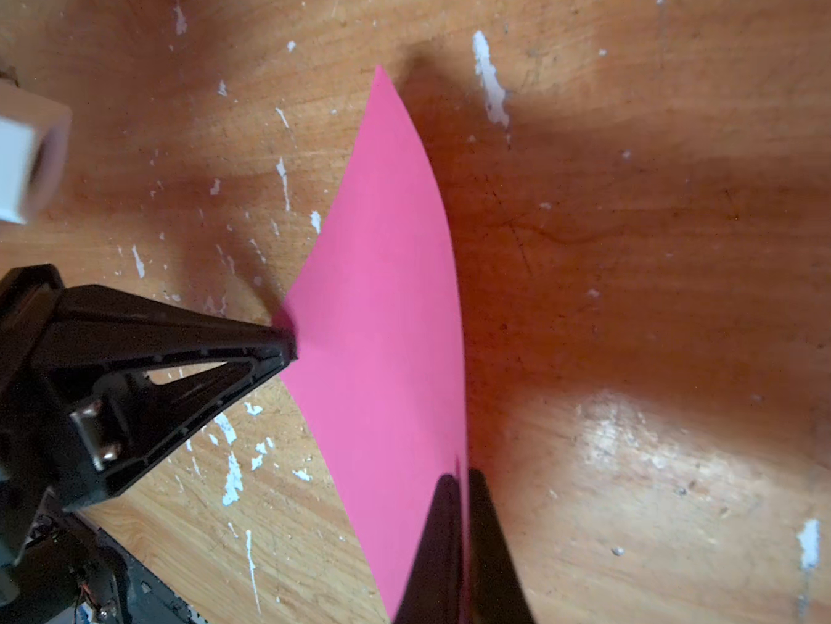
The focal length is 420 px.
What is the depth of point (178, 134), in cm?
21.8
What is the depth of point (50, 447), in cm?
14.2
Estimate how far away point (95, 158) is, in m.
0.272
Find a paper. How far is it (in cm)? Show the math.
Location: (368, 266)
Endpoints: (362, 121), (381, 596)
Apparent size = √((381 − 362)² + (596 − 121)²) = 475 px
Actual size ≈ 18.9 cm
Distance = focal length × actual size / apparent size = 420 × 18.9 / 475 = 16.7 cm
